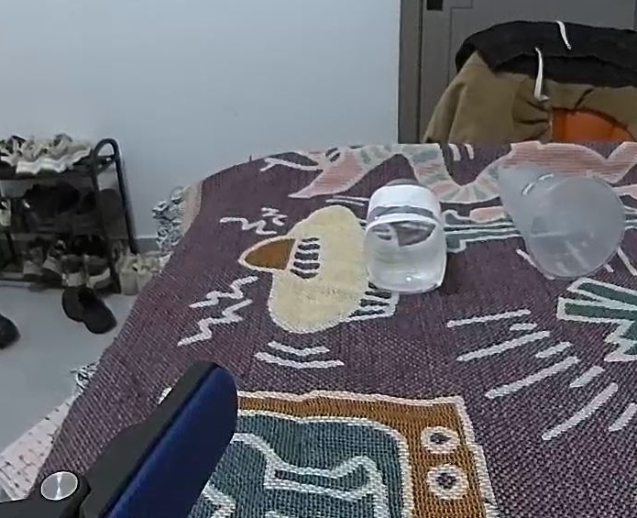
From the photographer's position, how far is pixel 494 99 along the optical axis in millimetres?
1150

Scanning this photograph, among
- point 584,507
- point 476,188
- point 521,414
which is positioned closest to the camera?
point 584,507

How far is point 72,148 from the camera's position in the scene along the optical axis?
1.814m

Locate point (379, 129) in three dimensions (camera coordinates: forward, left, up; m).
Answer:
(1.906, -0.206, 0.443)

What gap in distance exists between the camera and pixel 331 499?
10.28 inches

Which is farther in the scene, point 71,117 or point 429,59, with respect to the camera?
point 71,117

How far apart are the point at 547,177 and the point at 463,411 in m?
0.238

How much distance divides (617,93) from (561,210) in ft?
2.900

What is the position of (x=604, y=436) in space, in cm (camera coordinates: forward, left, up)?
(27.4, -15.2, -10.3)

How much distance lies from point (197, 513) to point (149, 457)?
19.6 cm

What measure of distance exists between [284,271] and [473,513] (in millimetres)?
272

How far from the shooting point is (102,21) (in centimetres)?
178.1

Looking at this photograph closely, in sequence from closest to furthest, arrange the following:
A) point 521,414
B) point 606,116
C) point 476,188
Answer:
point 521,414 < point 476,188 < point 606,116

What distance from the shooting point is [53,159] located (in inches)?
69.22

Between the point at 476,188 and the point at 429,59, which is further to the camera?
the point at 429,59

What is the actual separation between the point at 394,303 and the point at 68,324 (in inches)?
65.80

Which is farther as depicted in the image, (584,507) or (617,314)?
(617,314)

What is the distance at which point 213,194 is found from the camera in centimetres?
67.2

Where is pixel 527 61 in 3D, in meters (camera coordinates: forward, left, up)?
(1.140, -0.454, 0.440)

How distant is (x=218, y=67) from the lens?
1837mm

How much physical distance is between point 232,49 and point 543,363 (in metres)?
1.717

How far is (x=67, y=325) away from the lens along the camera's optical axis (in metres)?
1.791

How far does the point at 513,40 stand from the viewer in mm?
1153
